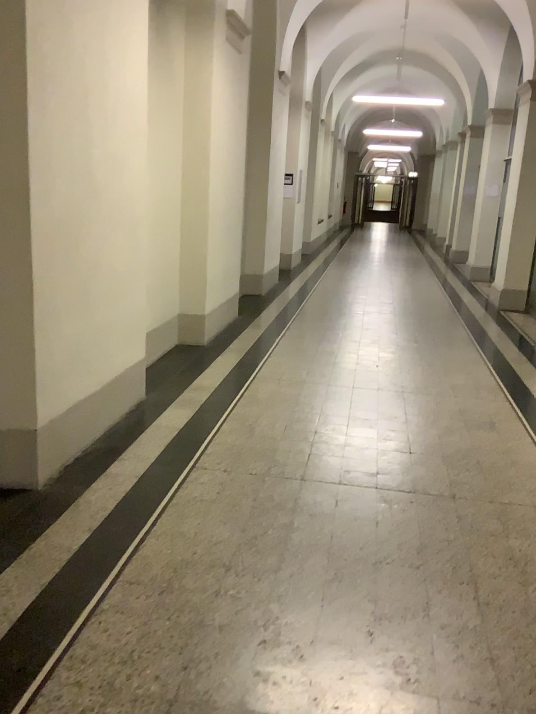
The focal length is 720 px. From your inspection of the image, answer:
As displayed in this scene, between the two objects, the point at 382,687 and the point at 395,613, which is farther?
the point at 395,613

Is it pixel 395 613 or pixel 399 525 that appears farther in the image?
pixel 399 525

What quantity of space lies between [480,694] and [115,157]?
3.44 m

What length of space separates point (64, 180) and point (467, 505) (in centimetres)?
263

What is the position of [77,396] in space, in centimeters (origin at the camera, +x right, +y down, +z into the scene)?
(-108, 23, 409)

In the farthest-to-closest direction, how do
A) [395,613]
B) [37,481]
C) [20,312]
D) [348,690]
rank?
[37,481] > [20,312] > [395,613] > [348,690]

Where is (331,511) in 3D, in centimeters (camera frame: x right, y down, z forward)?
(31, 76, 351)

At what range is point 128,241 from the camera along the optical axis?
4724 mm

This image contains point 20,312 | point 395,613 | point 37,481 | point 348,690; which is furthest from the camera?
point 37,481

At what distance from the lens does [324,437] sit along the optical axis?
14.8ft

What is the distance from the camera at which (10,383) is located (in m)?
3.42

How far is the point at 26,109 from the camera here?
324 centimetres

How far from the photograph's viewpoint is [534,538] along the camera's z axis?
335cm

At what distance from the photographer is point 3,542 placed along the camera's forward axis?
119 inches

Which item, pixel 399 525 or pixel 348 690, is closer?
pixel 348 690

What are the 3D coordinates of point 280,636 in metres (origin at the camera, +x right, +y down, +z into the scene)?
(0.04, 0.98, 2.50)

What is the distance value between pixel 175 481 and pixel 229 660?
1.50 metres

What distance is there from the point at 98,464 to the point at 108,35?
2364 millimetres

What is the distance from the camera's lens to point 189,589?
276 cm

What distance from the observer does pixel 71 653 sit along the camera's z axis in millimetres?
2332

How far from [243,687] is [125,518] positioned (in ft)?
4.18

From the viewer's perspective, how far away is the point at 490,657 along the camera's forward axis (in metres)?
2.45

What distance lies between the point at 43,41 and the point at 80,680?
8.93ft
